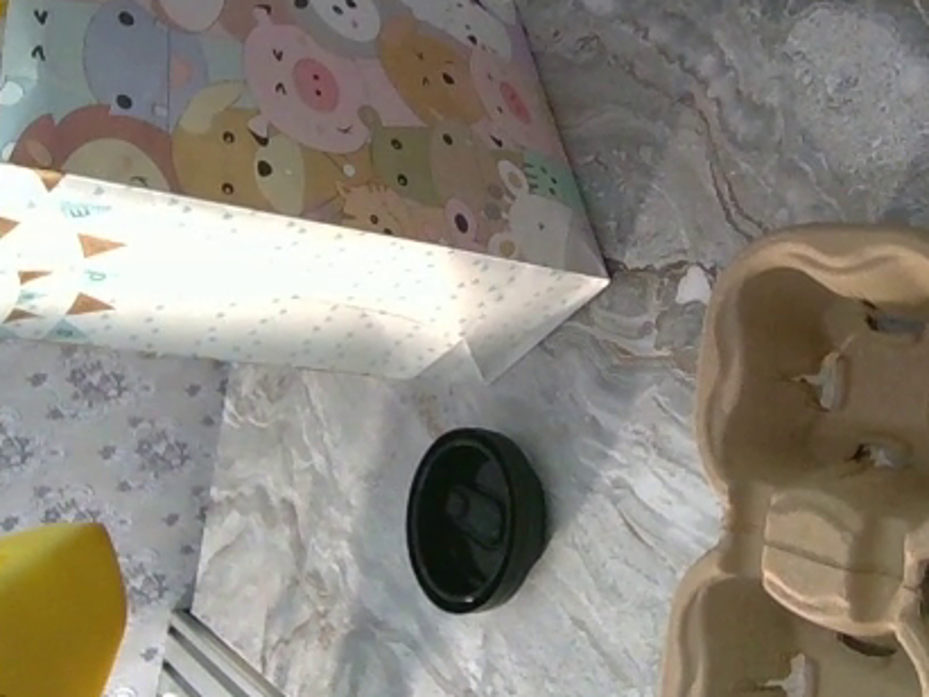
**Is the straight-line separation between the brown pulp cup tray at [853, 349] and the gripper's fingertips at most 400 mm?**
yes

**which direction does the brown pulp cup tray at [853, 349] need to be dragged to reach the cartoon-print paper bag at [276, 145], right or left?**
left

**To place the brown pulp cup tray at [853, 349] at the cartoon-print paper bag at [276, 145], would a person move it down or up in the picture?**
up

